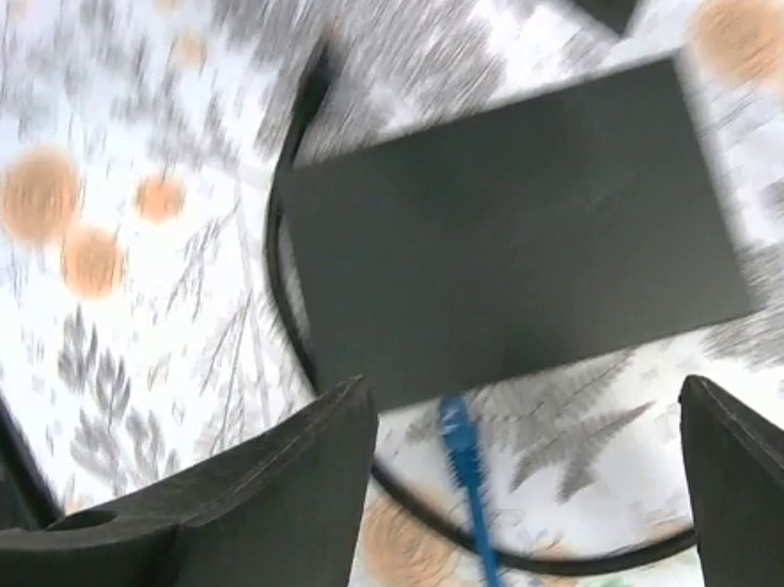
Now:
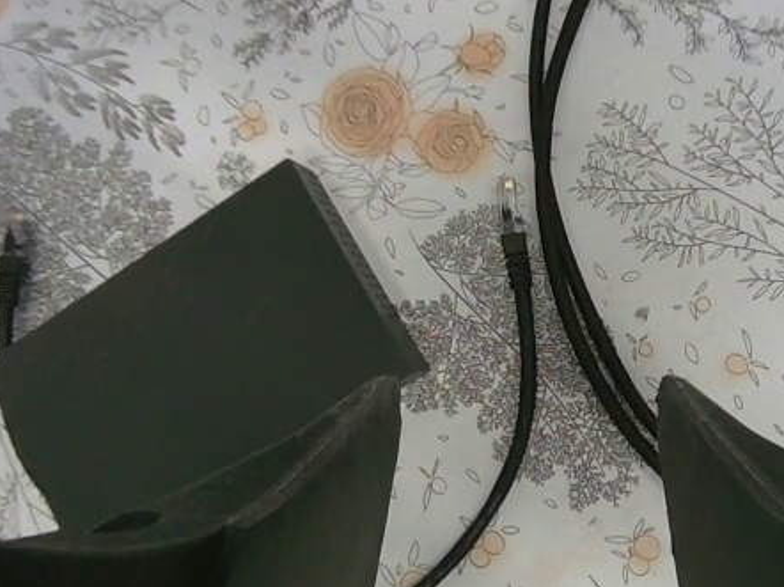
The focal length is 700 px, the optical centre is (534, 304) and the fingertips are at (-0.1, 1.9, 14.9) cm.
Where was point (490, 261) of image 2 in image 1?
out of view
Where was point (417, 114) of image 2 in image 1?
out of view
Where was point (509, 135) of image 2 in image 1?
out of view
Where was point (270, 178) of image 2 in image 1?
[648, 71]
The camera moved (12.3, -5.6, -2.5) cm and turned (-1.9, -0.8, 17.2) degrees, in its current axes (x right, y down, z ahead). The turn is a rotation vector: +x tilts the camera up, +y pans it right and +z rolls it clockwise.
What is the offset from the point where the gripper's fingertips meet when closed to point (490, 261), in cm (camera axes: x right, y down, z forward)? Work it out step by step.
In image 1: out of view, so can't triangulate
Estimated depth ≈ 28.6 cm
Right of the camera = (x − centre x) × depth / focal length = (490 − 534) × 28.6 / 700 = -1.8 cm
Down from the camera = (y − centre y) × depth / focal length = (261 − 304) × 28.6 / 700 = -1.8 cm
From the fingertips = (right, down, depth) − fingertips = (-1.8, -1.8, 28.6) − (-0.1, 1.9, 14.9) = (-1.7, -3.7, 13.7) cm
Is that point where the fingertips would close? no
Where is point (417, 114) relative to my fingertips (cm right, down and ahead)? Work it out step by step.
In image 1: out of view, so can't triangulate
Estimated depth ≈ 29.4 cm
Right of the camera = (x − centre x) × depth / focal length = (417 − 534) × 29.4 / 700 = -4.9 cm
Down from the camera = (y − centre y) × depth / focal length = (114 − 304) × 29.4 / 700 = -8.0 cm
From the fingertips = (right, down, depth) − fingertips = (-4.9, -8.0, 29.4) − (-0.1, 1.9, 14.9) = (-4.8, -9.9, 14.5) cm
Is that point where the fingertips would close? no
